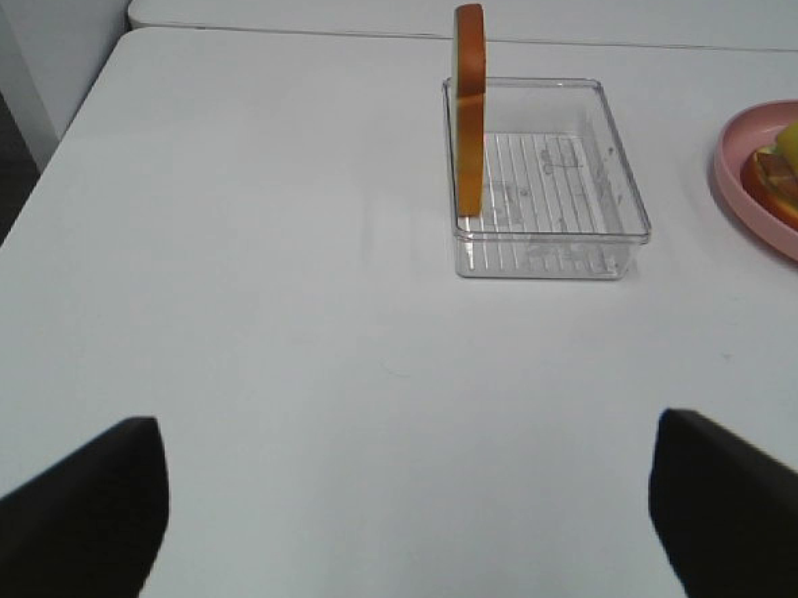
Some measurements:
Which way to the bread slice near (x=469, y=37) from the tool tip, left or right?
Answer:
Looks like right.
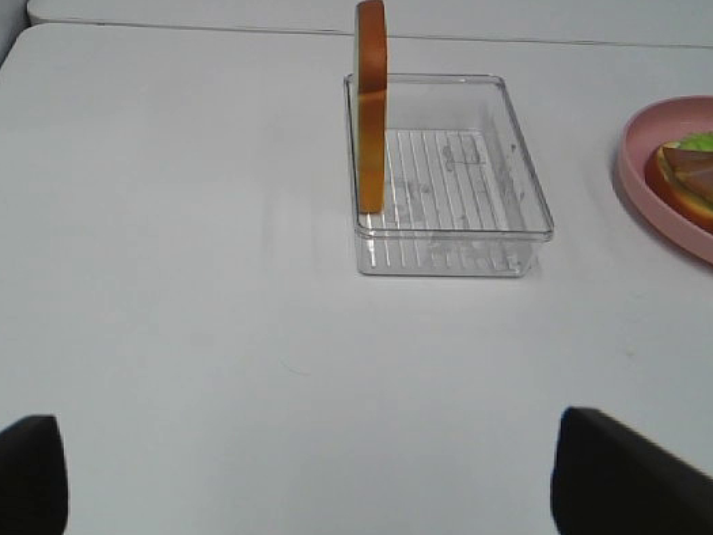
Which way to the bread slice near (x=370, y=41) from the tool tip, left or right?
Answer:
Looks like right.
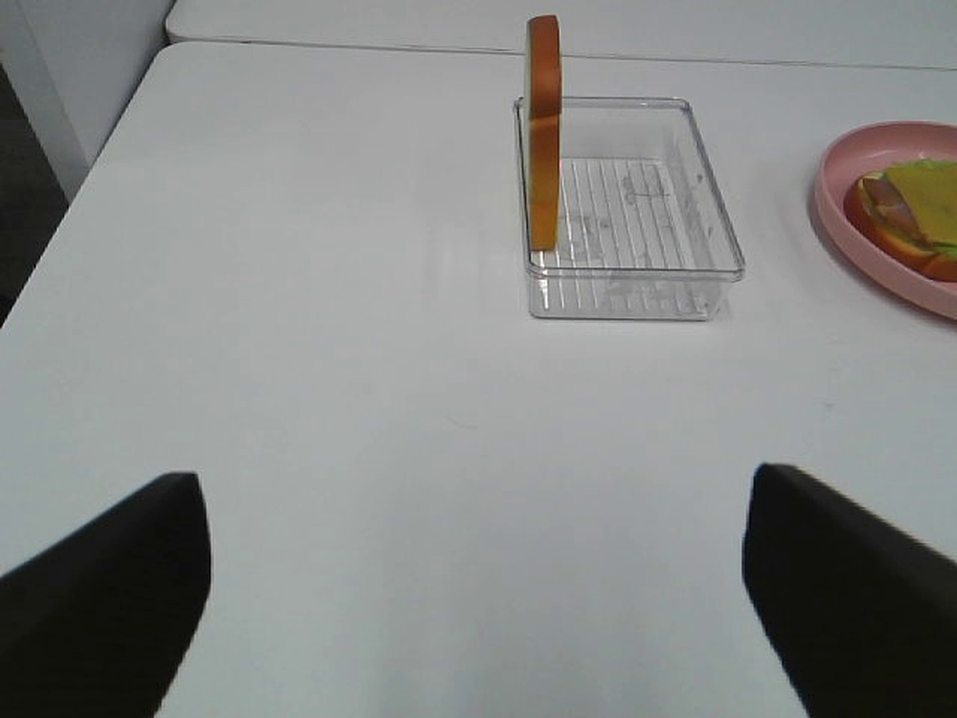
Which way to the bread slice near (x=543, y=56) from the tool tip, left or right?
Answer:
Looks like right.
